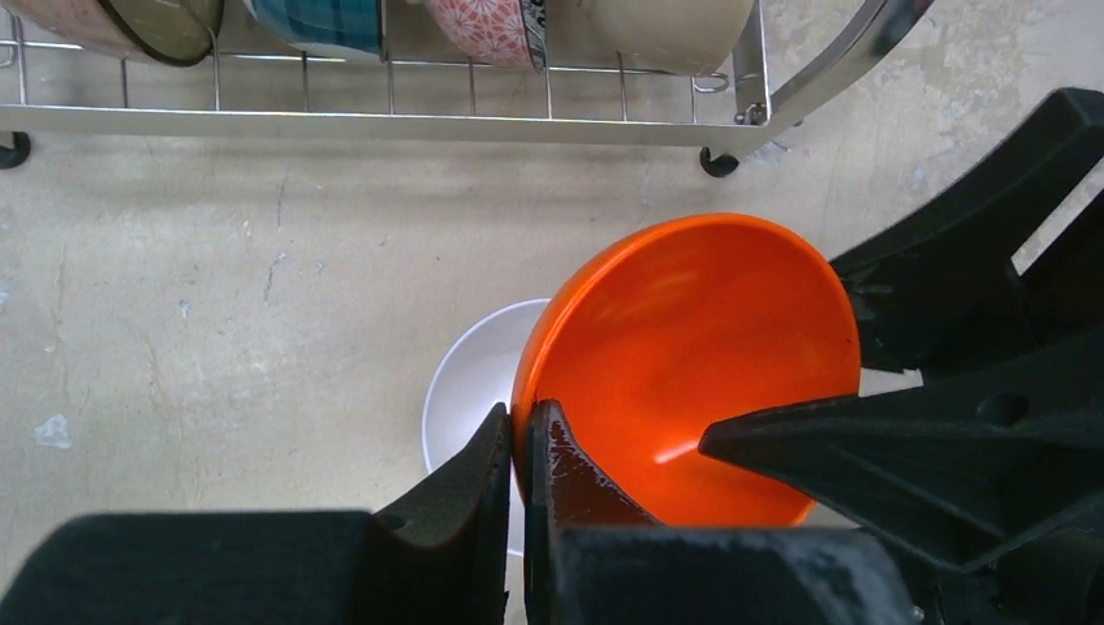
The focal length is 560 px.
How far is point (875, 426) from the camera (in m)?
0.139
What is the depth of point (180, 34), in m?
0.222
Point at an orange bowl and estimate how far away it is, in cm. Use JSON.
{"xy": [695, 332], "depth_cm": 18.5}
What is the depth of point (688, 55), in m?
0.244
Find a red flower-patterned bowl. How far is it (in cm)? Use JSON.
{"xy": [516, 39], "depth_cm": 21.9}
